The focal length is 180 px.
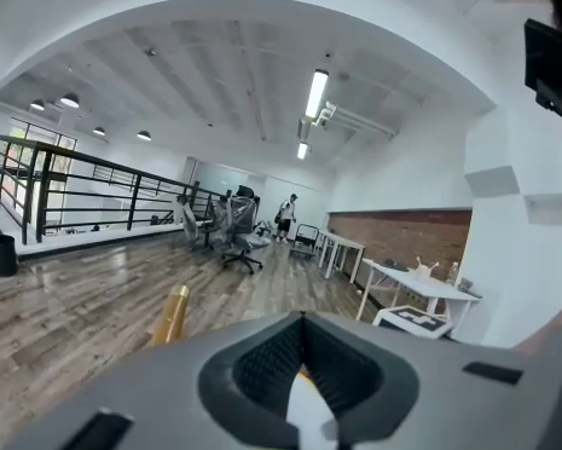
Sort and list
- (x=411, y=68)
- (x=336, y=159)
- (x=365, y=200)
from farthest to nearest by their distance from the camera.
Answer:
(x=336, y=159), (x=365, y=200), (x=411, y=68)

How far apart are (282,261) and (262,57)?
12.396 ft

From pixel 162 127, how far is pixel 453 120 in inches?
291.46

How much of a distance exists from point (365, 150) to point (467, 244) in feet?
11.17

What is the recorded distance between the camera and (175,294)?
23.5 centimetres

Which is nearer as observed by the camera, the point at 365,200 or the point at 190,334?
the point at 190,334

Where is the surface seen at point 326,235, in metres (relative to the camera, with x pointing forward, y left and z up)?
(3.693, -0.948, -0.217)

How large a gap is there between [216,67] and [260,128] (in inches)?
86.86

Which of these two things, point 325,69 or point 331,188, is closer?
point 325,69

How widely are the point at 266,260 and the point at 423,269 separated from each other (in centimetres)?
271.6

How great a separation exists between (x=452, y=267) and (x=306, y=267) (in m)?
2.73

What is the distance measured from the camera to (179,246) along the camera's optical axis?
9.179 ft

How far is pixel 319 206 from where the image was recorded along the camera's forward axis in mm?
5580

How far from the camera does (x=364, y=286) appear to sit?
8.910 feet

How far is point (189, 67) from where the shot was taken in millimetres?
3120

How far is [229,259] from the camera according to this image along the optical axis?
2.60 meters

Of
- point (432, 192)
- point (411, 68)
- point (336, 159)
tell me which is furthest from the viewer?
point (336, 159)

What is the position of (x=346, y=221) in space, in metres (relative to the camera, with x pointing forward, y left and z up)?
(4.391, -1.635, 0.074)

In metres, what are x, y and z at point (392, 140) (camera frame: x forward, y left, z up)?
(2.598, -1.868, 1.450)

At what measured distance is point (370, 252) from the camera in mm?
2860

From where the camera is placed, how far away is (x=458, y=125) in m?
1.20

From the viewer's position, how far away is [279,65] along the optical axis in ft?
8.60
